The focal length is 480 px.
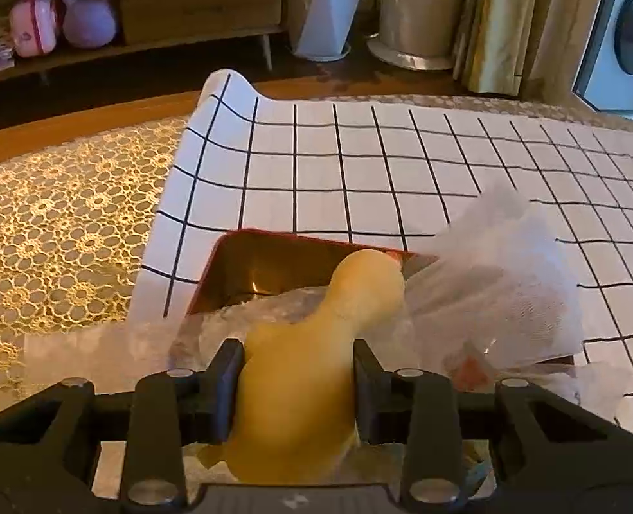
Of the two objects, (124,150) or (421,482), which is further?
(124,150)

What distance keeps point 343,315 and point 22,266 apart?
0.26 metres

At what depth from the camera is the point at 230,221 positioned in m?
0.34

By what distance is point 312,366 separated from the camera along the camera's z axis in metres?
0.12

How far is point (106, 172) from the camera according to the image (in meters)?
0.37

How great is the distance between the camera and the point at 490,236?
0.698ft

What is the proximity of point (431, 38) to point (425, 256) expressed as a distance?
1567mm

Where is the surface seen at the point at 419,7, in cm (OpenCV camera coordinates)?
(36.4, -85.5, 147.7)

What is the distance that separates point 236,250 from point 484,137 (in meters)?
0.31

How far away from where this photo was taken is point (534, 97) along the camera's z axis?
1.55 metres

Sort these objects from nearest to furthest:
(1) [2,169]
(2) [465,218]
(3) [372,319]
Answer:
(3) [372,319] < (2) [465,218] < (1) [2,169]

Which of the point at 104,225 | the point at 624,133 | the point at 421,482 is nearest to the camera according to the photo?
the point at 421,482

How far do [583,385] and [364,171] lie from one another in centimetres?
25.4

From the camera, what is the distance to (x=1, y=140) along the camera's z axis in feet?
4.02

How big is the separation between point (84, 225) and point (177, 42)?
1228 mm

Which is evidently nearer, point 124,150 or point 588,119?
point 124,150

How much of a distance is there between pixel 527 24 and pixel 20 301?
1624 millimetres

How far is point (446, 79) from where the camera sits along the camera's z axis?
1.61m

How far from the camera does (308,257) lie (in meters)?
0.25

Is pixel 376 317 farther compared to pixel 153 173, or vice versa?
pixel 153 173

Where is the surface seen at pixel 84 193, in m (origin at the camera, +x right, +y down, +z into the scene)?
(-0.184, -0.049, 0.349)

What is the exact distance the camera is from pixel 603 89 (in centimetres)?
158.2

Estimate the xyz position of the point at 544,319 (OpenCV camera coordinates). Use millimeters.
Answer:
(100, 28, 193)
